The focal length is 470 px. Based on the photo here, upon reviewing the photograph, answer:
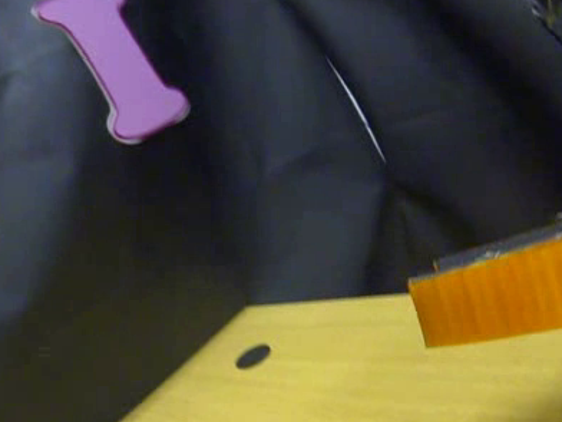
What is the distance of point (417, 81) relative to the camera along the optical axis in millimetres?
586

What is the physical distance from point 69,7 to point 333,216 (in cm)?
48.6

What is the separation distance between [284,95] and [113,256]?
1.181 feet

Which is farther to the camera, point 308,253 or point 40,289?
point 308,253

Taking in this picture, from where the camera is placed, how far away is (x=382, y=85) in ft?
2.01

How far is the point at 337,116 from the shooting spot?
2.198ft

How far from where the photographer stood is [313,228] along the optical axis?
66.4cm

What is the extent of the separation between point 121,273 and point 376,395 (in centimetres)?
31.7

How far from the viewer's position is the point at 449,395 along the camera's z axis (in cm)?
29.4

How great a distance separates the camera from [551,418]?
0.23 metres

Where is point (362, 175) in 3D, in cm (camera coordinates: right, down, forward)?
(12.2, -6.3, 67.6)

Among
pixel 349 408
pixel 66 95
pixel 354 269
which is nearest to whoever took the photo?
pixel 349 408

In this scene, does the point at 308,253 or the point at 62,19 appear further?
the point at 308,253

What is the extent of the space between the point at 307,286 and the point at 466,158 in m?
0.31

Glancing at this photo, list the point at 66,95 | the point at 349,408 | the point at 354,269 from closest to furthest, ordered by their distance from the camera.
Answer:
the point at 349,408
the point at 66,95
the point at 354,269

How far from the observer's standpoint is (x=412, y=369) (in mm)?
346

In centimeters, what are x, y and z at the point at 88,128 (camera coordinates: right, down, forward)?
(-21.1, -11.7, 48.2)

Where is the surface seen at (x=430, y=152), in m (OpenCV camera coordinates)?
(0.209, -0.101, 0.610)

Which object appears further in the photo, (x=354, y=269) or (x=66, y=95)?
(x=354, y=269)

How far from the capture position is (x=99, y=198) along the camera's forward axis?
0.48 metres

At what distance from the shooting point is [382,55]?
1.957 ft

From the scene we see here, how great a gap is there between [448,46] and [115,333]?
1.957ft

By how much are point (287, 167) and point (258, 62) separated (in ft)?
0.60
